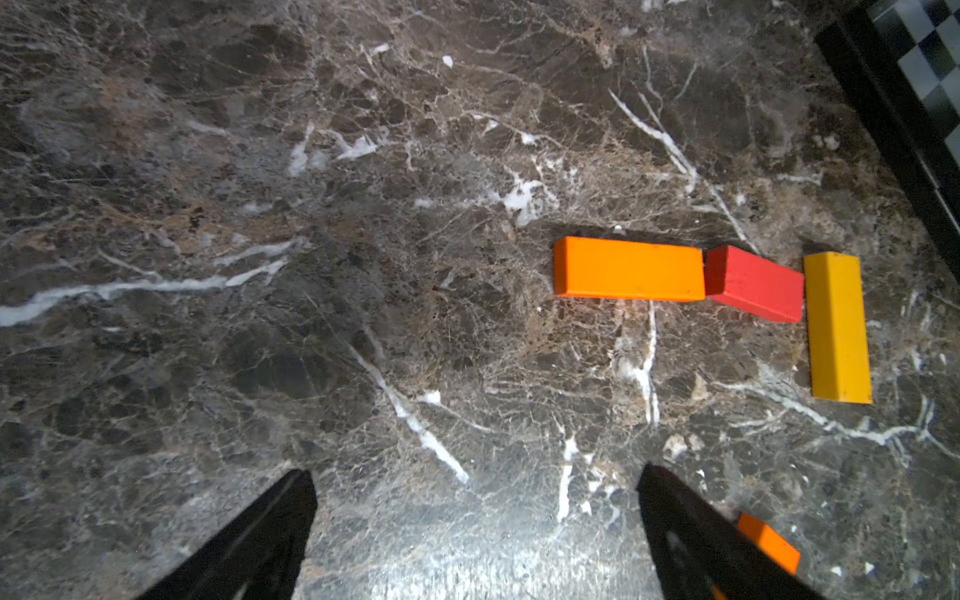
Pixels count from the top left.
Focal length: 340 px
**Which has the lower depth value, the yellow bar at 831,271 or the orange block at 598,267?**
The orange block.

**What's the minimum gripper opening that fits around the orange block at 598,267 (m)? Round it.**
0.03 m.

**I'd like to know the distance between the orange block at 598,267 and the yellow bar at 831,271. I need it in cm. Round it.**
17 cm.

